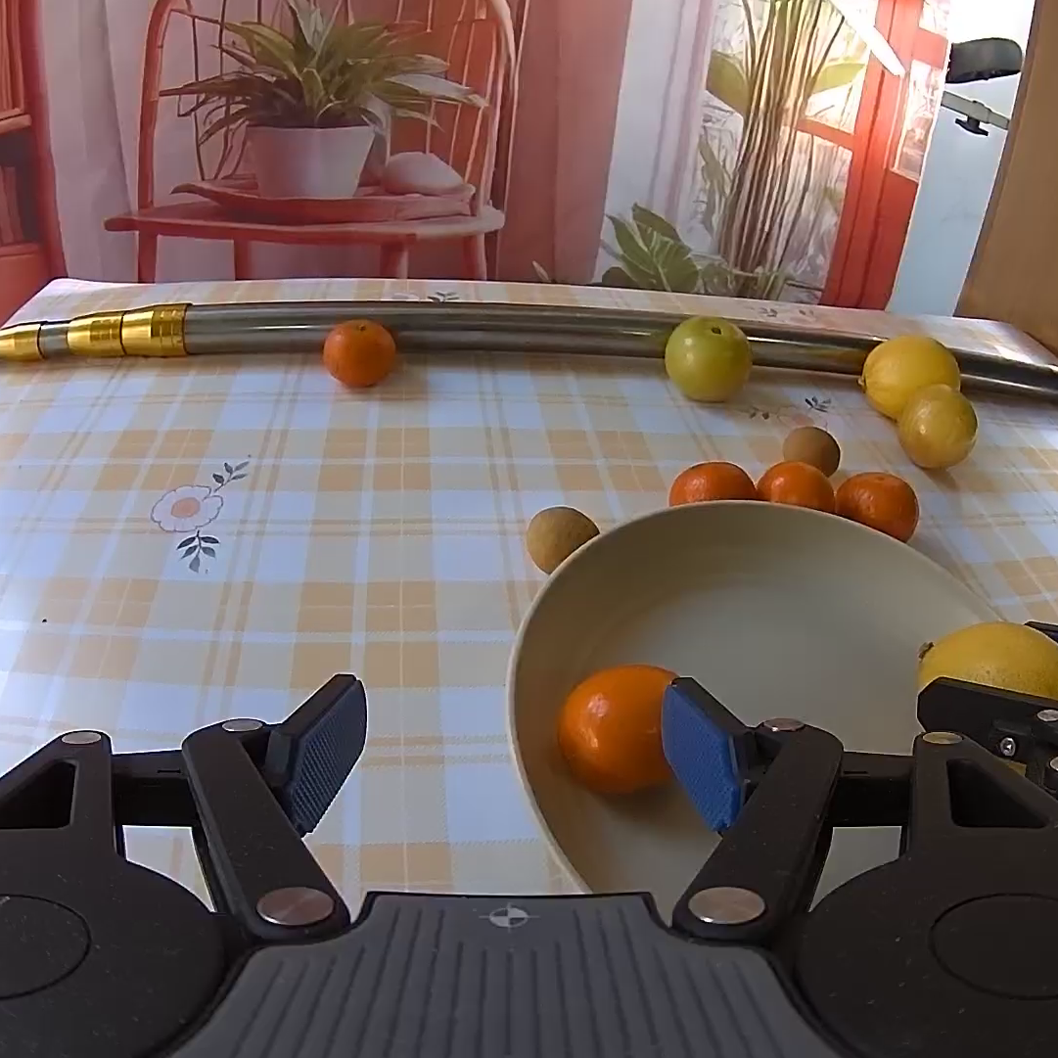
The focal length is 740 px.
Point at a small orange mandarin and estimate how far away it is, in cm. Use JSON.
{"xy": [613, 727], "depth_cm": 18.5}
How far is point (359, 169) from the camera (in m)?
0.722
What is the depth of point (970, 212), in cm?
98.3
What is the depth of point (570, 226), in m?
0.787
